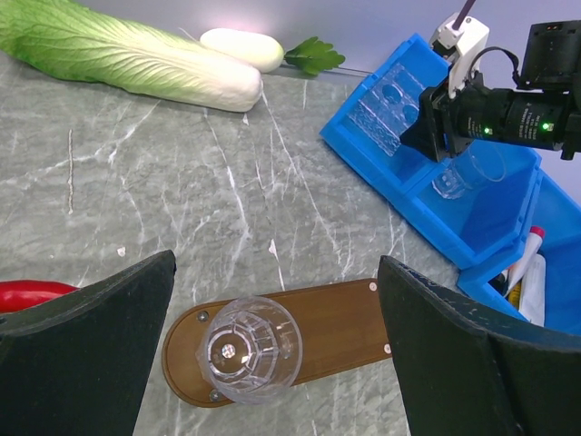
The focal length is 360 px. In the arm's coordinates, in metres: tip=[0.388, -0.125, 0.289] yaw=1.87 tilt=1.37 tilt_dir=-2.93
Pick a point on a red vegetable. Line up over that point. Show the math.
Red vegetable: at (27, 295)
Spot straight below the gripper: (183, 340)
Error right in the image ≈ -0.119 m
Error up in the image ≈ 0.008 m
Image right, in the arm's axes = (cos(yaw), sin(yaw)) = (cos(1.87), sin(1.87)) = (-0.295, 0.956)
Image up, in the arm's axes = (-sin(yaw), cos(yaw)) = (-0.956, -0.295)
Move = error right × image right + error up × image up = -0.119 × (-0.295, 0.956) + 0.008 × (-0.956, -0.295) = (0.027, -0.116) m
Goal = tip + move = (0.388, -0.125) + (0.027, -0.116) = (0.415, -0.241) m
Distance to move = √(0.027² + (-0.116)²) = 0.119 m
Already lined up (within 0.02 m)? 0.119 ≥ 0.02, so no
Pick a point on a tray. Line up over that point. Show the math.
Tray: at (340, 322)
Spot straight below the gripper: (183, 340)
Error right in the image ≈ 0.180 m
Error up in the image ≈ 0.033 m
Image right, in the arm's axes = (cos(yaw), sin(yaw)) = (cos(1.87), sin(1.87)) = (-0.295, 0.956)
Image up, in the arm's axes = (-sin(yaw), cos(yaw)) = (-0.956, -0.295)
Move = error right × image right + error up × image up = 0.180 × (-0.295, 0.956) + 0.033 × (-0.956, -0.295) = (-0.085, 0.162) m
Goal = tip + move = (0.388, -0.125) + (-0.085, 0.162) = (0.303, 0.037) m
Distance to move = √((-0.085)² + 0.162²) = 0.183 m
Already lined up (within 0.02 m)? 0.183 ≥ 0.02, so no
